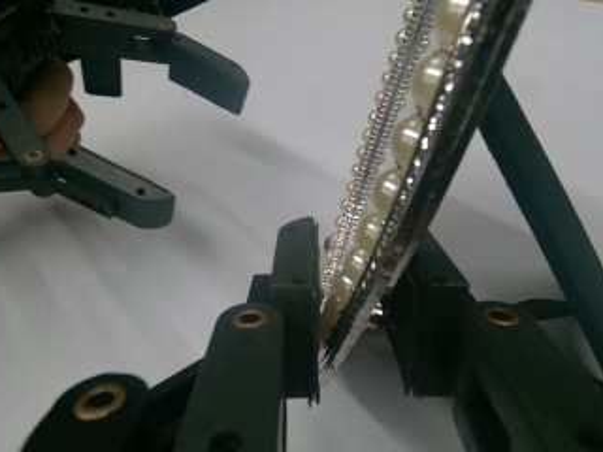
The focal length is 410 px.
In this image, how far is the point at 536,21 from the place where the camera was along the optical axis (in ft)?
1.046

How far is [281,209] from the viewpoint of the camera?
22.8 centimetres

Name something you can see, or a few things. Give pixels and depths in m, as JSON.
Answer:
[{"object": "black easel leg", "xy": [545, 215], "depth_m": 0.091}]

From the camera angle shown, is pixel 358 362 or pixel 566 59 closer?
pixel 358 362

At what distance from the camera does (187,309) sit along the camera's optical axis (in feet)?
0.636

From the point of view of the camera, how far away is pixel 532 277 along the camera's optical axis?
171 millimetres

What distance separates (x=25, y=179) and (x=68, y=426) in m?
0.148

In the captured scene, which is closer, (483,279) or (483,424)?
(483,424)

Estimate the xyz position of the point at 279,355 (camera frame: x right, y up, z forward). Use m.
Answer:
(-0.003, -0.020, 0.062)

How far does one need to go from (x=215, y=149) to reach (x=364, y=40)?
0.171 metres

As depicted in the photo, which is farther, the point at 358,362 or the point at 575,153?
the point at 575,153

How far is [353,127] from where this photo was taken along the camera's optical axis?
0.876 feet

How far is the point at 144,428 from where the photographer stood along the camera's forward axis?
56 mm

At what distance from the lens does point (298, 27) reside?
0.395 metres

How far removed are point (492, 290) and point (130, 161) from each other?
0.808ft

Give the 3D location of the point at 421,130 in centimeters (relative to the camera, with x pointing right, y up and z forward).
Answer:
(1.8, 1.4, 6.1)

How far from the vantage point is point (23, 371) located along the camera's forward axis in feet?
0.615

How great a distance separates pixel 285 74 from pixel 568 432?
1.074 ft
